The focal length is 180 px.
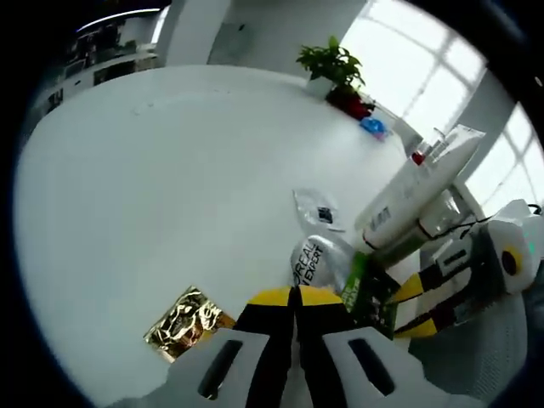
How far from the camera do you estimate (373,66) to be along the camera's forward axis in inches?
57.39

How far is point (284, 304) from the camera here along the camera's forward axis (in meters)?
0.083

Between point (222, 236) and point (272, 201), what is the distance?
0.243 feet

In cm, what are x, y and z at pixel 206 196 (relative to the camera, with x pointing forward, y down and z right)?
(17.4, -1.3, -8.7)

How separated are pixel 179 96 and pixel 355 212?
457 mm

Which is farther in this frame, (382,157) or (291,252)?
(382,157)

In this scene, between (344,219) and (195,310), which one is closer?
(195,310)

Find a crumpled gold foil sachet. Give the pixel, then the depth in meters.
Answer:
(186,319), 0.097 meters

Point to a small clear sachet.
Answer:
(319, 209)

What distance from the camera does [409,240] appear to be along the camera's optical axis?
0.156 metres

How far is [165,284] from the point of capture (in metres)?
0.106

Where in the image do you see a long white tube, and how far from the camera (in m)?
(416, 191), 0.123 m

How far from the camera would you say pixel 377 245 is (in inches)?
6.59

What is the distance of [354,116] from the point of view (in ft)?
2.666

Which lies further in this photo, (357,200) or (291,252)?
(357,200)

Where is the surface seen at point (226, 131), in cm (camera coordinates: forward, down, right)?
(26.7, -13.0, -10.5)

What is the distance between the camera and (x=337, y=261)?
0.541 feet

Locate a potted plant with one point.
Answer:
(336,68)

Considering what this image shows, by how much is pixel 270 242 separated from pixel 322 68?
894 millimetres

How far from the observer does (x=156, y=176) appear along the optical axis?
0.528 ft

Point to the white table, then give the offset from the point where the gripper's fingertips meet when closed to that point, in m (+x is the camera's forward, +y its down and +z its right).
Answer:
(170, 195), offset (0.031, -0.065, -0.120)

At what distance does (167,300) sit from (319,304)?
109 mm
